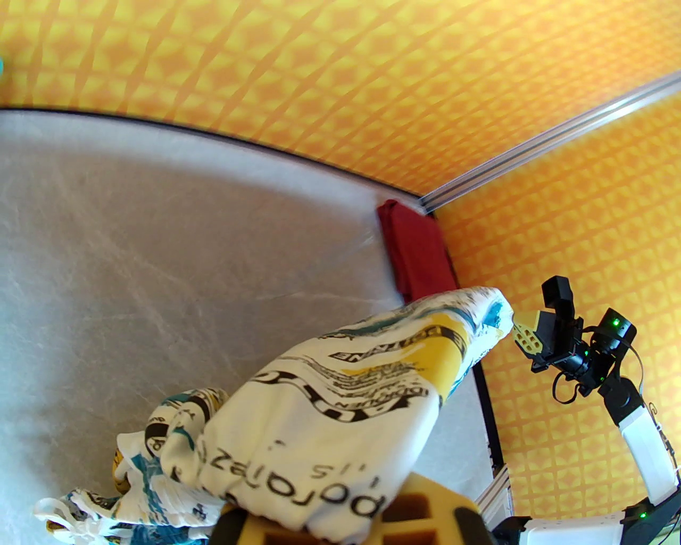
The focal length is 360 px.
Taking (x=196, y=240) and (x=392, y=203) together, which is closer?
(x=196, y=240)

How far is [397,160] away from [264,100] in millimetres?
342

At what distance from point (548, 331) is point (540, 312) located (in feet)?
0.099

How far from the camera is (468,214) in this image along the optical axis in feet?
2.818

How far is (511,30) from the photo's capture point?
0.368 meters

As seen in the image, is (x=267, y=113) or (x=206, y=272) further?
(x=267, y=113)

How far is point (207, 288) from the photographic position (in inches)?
15.35

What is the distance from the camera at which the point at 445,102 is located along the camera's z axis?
54.3 centimetres

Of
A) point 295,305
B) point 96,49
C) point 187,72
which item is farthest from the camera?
point 295,305

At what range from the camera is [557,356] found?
0.419 meters

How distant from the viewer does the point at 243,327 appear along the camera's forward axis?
16.06 inches

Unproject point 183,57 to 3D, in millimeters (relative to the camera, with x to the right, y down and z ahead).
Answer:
(-187, -270, 324)

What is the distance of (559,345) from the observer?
1.394 ft

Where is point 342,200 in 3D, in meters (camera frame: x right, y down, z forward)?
(0.005, -0.151, 0.641)

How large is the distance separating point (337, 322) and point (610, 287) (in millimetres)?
601

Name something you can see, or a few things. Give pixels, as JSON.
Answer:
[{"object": "white cloth", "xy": [346, 394]}]

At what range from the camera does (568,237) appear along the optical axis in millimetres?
677

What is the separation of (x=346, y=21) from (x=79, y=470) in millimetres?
559
